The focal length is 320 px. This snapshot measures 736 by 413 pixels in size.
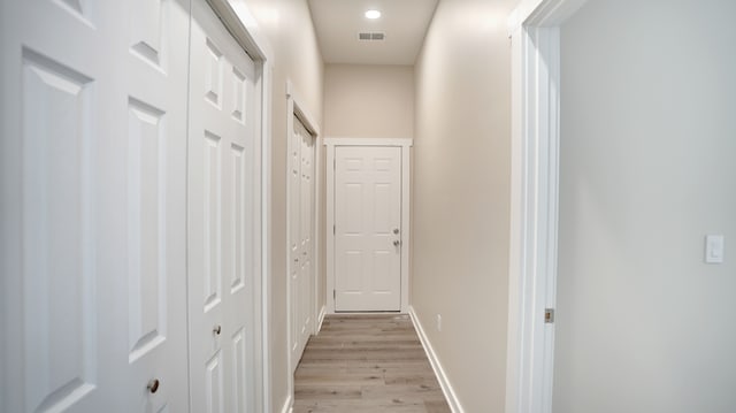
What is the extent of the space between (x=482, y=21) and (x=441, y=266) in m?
1.61

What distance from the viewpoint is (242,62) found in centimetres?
135

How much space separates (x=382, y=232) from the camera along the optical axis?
3.78 metres

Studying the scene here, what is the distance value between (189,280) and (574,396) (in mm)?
1615

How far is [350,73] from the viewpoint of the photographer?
374 cm

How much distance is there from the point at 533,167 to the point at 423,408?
1721 mm

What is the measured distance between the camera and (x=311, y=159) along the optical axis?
10.4ft

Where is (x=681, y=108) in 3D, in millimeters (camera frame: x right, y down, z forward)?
(1403, -438, 1445)

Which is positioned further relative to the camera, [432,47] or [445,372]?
[432,47]

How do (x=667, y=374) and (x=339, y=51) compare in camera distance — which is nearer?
(x=667, y=374)

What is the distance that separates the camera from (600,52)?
1.40m

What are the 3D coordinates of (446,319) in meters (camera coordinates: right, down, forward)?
(0.55, 0.79, 2.26)

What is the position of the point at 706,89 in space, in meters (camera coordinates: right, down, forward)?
(1.53, -0.53, 1.46)

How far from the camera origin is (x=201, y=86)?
3.34ft

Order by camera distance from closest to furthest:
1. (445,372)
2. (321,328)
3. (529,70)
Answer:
(529,70), (445,372), (321,328)

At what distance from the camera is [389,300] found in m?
3.79

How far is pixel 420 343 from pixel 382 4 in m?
2.98

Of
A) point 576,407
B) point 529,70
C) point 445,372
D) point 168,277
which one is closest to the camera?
point 168,277

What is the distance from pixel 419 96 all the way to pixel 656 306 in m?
2.68

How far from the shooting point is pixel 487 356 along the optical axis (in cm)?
152

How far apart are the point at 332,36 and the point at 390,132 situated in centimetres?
118

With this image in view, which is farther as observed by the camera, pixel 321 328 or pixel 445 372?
pixel 321 328

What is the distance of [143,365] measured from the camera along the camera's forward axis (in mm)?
753
